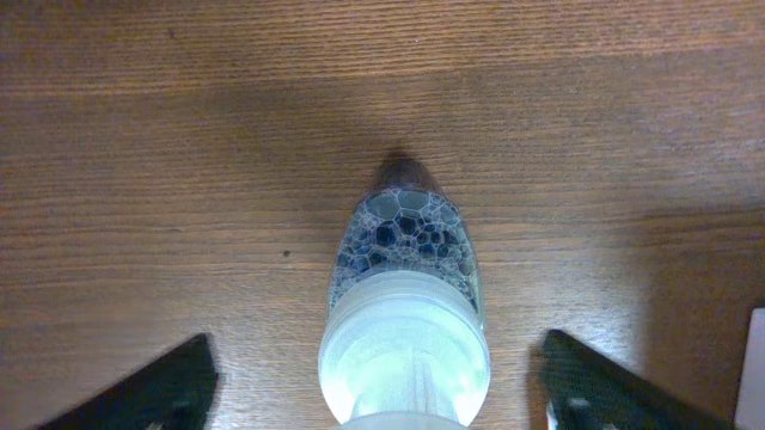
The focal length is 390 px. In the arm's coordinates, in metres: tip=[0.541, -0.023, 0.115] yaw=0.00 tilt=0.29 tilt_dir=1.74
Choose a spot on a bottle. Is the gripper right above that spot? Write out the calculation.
Bottle: at (404, 350)
Spot straight below the gripper: (379, 352)
Gap right in the picture ≈ 0.006 m
Gap up in the picture ≈ 0.007 m
Picture right, in the arm's axes = (cos(yaw), sin(yaw)) = (cos(0.00), sin(0.00)) = (1.000, 0.000)
Picture up, in the arm's axes = (-sin(yaw), cos(yaw)) = (0.000, 1.000)
Move = gap right × picture right + gap up × picture up = 0.006 × (1.000, 0.000) + 0.007 × (0.000, 1.000) = (0.006, 0.007) m
Goal = tip + move = (0.541, -0.023) + (0.006, 0.007) = (0.547, -0.016) m
Distance to move = √(0.006² + 0.007²) = 0.009 m
Lined up (within 0.02 m)? 0.009 < 0.02, so yes
